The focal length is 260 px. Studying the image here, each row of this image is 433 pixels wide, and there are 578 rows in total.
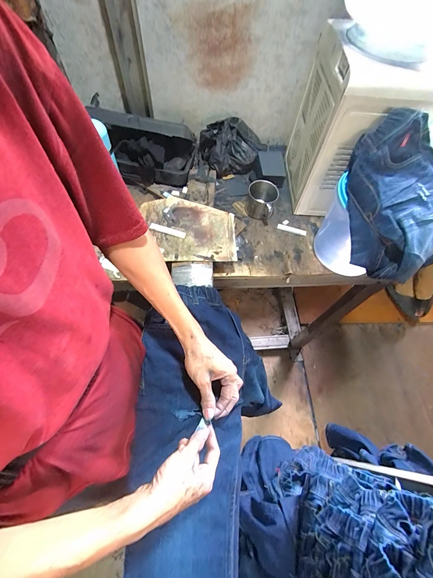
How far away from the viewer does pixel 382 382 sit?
1.480 meters

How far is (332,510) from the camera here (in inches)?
23.27

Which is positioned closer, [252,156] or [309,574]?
[309,574]

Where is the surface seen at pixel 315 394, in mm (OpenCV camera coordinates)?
(510, 542, 1359)

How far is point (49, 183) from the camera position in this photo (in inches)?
9.75

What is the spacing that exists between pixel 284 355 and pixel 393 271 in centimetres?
100.7

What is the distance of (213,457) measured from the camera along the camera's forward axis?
0.396 metres

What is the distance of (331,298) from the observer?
148.0 centimetres

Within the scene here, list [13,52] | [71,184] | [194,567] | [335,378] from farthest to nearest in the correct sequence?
[335,378] > [194,567] > [71,184] > [13,52]

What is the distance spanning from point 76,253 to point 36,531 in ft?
0.974

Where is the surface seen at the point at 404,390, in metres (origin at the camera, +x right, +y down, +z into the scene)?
(1.046, 0.563, 1.464)

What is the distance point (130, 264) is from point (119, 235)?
49mm

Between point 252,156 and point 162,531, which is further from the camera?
point 252,156

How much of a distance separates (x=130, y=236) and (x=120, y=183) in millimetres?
89

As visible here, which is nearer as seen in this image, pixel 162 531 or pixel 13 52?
pixel 13 52

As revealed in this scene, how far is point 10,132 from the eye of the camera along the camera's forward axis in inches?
7.98

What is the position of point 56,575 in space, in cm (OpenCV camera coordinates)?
(-15.5, 27.7, 25.4)

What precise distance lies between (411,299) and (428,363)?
375mm

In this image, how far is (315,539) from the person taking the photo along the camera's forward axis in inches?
22.96

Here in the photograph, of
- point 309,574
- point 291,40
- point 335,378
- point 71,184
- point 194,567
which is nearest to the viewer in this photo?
point 71,184

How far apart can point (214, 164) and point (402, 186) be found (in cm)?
49.7

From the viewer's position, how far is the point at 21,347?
23.7 centimetres

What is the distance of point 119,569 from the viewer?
3.695 feet
